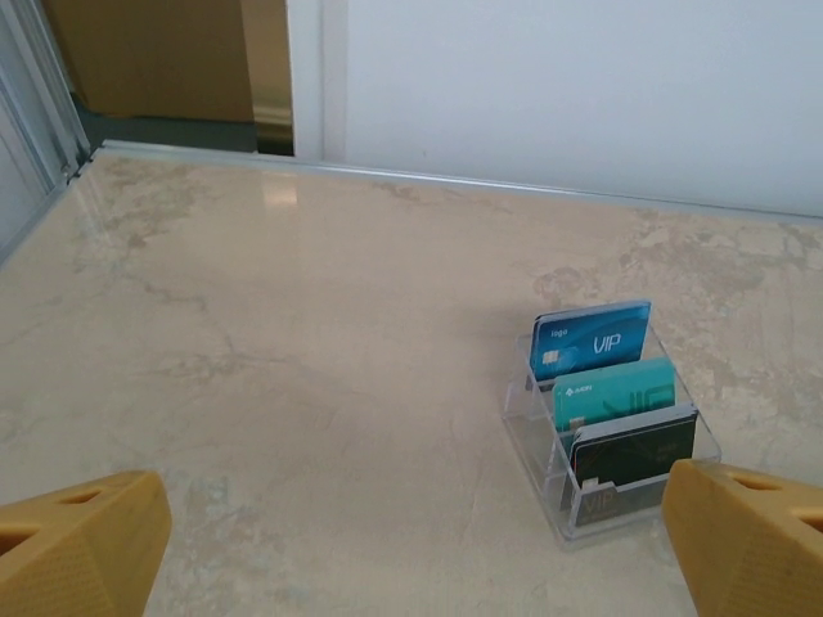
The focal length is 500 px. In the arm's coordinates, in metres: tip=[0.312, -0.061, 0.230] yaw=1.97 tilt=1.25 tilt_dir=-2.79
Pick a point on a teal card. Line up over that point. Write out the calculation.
Teal card: pixel (615, 390)
Going straight down, the gripper lands: below the picture
Error right in the picture ~ 0.151 m
Error up in the picture ~ 0.146 m
Picture right, in the arm's axes = (cos(yaw), sin(yaw)) = (cos(1.97), sin(1.97)) = (-0.389, 0.921)
Picture up, in the arm's axes = (-sin(yaw), cos(yaw)) = (-0.921, -0.389)
Move = error right * picture right + error up * picture up = 0.151 * (-0.389, 0.921) + 0.146 * (-0.921, -0.389) = (-0.193, 0.082) m
Target = tip + move = (0.312, -0.061) + (-0.193, 0.082) = (0.119, 0.021) m
Distance to move = sqrt((-0.193)**2 + 0.082**2) = 0.210 m
Already lined up (within 0.02 m)? 0.210 >= 0.02, so no
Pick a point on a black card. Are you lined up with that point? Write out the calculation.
Black card: pixel (633, 449)
Going straight down, the gripper lands: below the picture
Error right in the picture ~ 0.156 m
Error up in the picture ~ 0.110 m
Picture right, in the arm's axes = (cos(yaw), sin(yaw)) = (cos(1.97), sin(1.97)) = (-0.389, 0.921)
Picture up, in the arm's axes = (-sin(yaw), cos(yaw)) = (-0.921, -0.389)
Move = error right * picture right + error up * picture up = 0.156 * (-0.389, 0.921) + 0.110 * (-0.921, -0.389) = (-0.162, 0.101) m
Target = tip + move = (0.312, -0.061) + (-0.162, 0.101) = (0.150, 0.040) m
Distance to move = sqrt((-0.162)**2 + 0.101**2) = 0.191 m
Lined up (within 0.02 m)? 0.191 >= 0.02, so no
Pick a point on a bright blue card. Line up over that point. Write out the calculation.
Bright blue card: pixel (592, 341)
Going straight down, the gripper lands: below the picture
Error right in the picture ~ 0.140 m
Error up in the picture ~ 0.178 m
Picture right, in the arm's axes = (cos(yaw), sin(yaw)) = (cos(1.97), sin(1.97)) = (-0.389, 0.921)
Picture up, in the arm's axes = (-sin(yaw), cos(yaw)) = (-0.921, -0.389)
Move = error right * picture right + error up * picture up = 0.140 * (-0.389, 0.921) + 0.178 * (-0.921, -0.389) = (-0.218, 0.060) m
Target = tip + move = (0.312, -0.061) + (-0.218, 0.060) = (0.094, -0.001) m
Distance to move = sqrt((-0.218)**2 + 0.060**2) = 0.226 m
Already lined up (within 0.02 m)? 0.226 >= 0.02, so no
